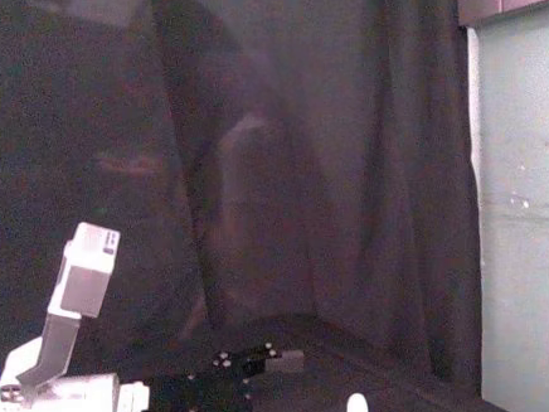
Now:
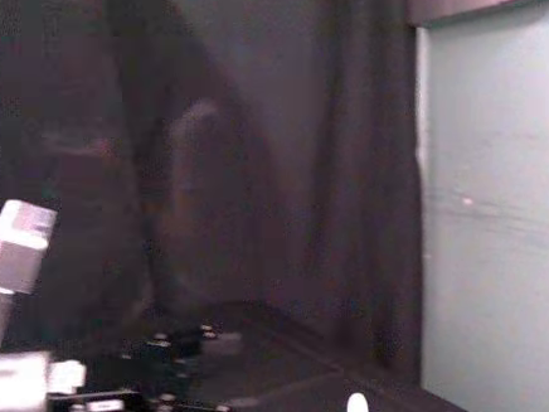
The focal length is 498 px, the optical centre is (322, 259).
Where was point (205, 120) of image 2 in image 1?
[254, 134]
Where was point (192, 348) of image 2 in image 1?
[255, 367]
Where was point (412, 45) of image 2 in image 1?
[462, 47]
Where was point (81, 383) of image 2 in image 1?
[148, 406]
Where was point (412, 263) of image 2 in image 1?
[468, 271]
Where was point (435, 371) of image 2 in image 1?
[496, 384]
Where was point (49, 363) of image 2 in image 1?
[117, 386]
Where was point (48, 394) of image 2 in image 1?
out of view
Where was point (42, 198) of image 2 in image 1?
[98, 217]
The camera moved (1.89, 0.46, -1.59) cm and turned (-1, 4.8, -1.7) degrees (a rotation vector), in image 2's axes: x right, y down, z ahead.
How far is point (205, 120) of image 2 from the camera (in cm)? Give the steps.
Same point in image 1: (254, 134)
Lens distortion: small
Without the rotation = (254, 134) rotated by (1, -4.8, 1.7) degrees = (214, 120)
Parallax in x = 214 - 205 = 9 px, too small to triangulate
Depth ~ 81.7 cm
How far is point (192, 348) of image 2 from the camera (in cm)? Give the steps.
Same point in image 1: (255, 367)
Lens distortion: small
Without the rotation = (255, 367) rotated by (1, -4.8, 1.7) degrees = (209, 357)
Parallax in x = 209 - 192 = 17 px
Pixels from centre = 209 - 322 = -113 px
Depth = (focal length * move right - pixels from centre * move ahead) / parallax = (498 * 1.89 - (-113) * (-1.59)) / 17 = (941.22 - 179.67) / 17 = 761.55 / 17 = 44.8 cm
